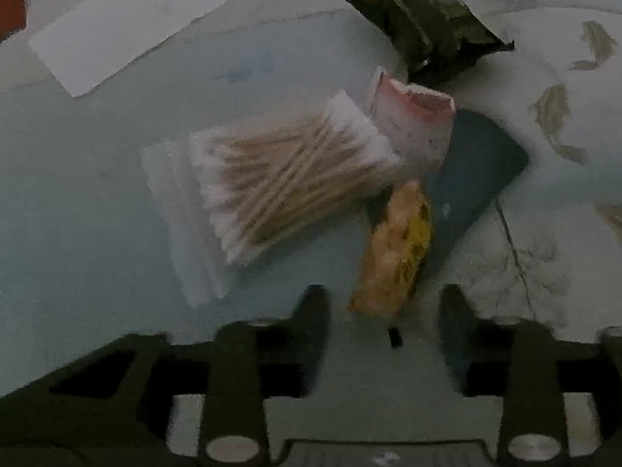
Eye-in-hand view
From where the camera sits, is the yellow snack packet located at column 393, row 260 farther or closer than the dark green packet located at column 424, row 20?
Answer:
closer
If the fingers spread to 0.9 cm, is the yellow snack packet located at column 393, row 260 narrow enough for them?
Answer:
no
Camera stays still; the dark green packet located at column 424, row 20 moves. Right or left to be horizontally centred?
Answer:
left
To get to the torn pink-and-white packet located at column 414, row 123, does the yellow snack packet located at column 393, row 260 need to travel up or down in the frame?
Answer:
up
Which way should someone move the torn pink-and-white packet located at column 414, row 123 so it appears centred left-to-right in the photo, with the camera unchanged?
Answer:
left
In the wrist camera image, which vertical direction is the dark green packet located at column 424, row 20 from the torn pink-and-white packet located at column 414, row 123? Reply with down or up.
Answer:
up
